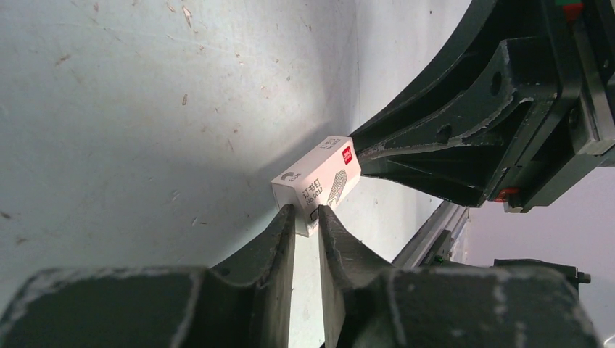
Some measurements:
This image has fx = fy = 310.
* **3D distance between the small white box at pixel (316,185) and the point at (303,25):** 0.083 metres
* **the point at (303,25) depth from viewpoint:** 0.160 metres
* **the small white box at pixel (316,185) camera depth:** 0.150 metres
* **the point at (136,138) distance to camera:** 0.097 metres
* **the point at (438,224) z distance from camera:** 0.438 metres
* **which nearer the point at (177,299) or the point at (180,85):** the point at (177,299)
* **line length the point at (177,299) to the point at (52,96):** 0.077 metres
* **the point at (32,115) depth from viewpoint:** 0.076 metres
